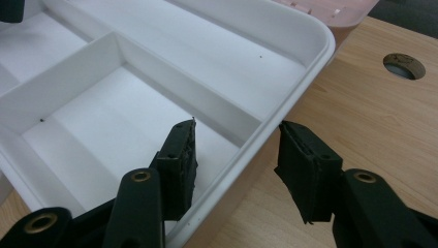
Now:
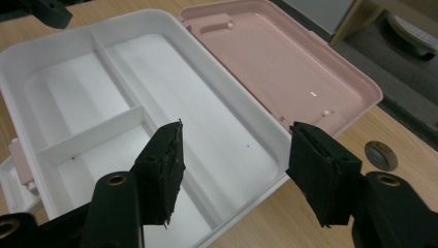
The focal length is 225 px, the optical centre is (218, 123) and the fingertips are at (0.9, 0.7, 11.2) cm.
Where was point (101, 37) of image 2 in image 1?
out of view
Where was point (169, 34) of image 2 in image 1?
out of view
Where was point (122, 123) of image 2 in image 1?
[91, 64]
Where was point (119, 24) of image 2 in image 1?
out of view
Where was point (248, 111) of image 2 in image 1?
[251, 18]
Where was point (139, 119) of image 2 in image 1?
[117, 57]
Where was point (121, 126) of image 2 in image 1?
[92, 69]
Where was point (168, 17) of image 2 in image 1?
out of view
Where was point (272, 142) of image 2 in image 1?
[289, 44]
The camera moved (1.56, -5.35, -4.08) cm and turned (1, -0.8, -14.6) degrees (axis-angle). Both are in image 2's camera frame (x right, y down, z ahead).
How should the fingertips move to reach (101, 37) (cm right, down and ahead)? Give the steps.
Same point in image 1: out of view, so can't triangulate
Depth by eye ≈ 22.5 cm
Right of the camera = (x − centre x) × depth / focal length = (101 − 218) × 22.5 / 225 = -11.7 cm
Down from the camera = (y − centre y) × depth / focal length = (37 − 123) × 22.5 / 225 = -8.6 cm
From the fingertips = (right, down, depth) − fingertips = (-11.7, -8.6, 22.5) − (0.9, 0.7, 11.2) = (-12.6, -9.3, 11.3) cm
Between the fingers? no
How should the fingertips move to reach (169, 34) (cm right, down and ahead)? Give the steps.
Same point in image 1: out of view, so can't triangulate
Depth by eye ≈ 25.1 cm
Right of the camera = (x − centre x) × depth / focal length = (169 − 218) × 25.1 / 225 = -5.5 cm
Down from the camera = (y − centre y) × depth / focal length = (34 − 123) × 25.1 / 225 = -9.9 cm
From the fingertips = (right, down, depth) − fingertips = (-5.5, -9.9, 25.1) − (0.9, 0.7, 11.2) = (-6.4, -10.6, 13.9) cm
Between the fingers? no
